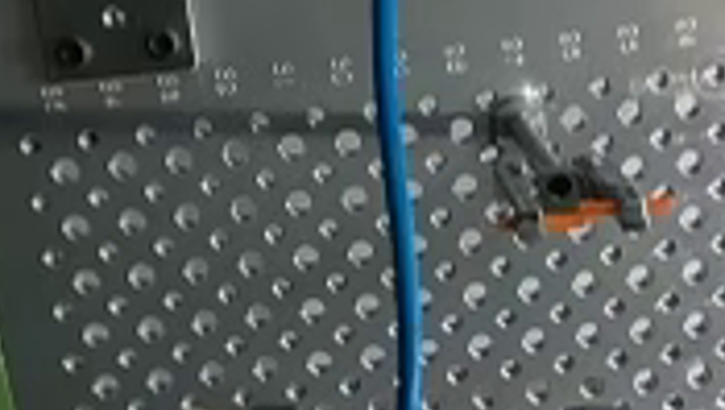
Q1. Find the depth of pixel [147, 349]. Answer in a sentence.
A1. Looking through the camera, pixel [147, 349] is about 45.8 cm away.

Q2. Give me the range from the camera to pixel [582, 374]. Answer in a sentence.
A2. Pixel [582, 374] appears at a camera distance of 45.7 cm.

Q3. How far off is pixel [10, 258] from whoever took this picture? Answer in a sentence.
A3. Relative to the camera, pixel [10, 258] sits at a depth of 45.3 cm.

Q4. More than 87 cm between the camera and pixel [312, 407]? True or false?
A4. false

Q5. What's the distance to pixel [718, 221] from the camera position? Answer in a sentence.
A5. Relative to the camera, pixel [718, 221] sits at a depth of 44.5 cm.

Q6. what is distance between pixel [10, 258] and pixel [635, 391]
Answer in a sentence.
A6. The segment joining pixel [10, 258] and pixel [635, 391] has a length of 23.3 cm.

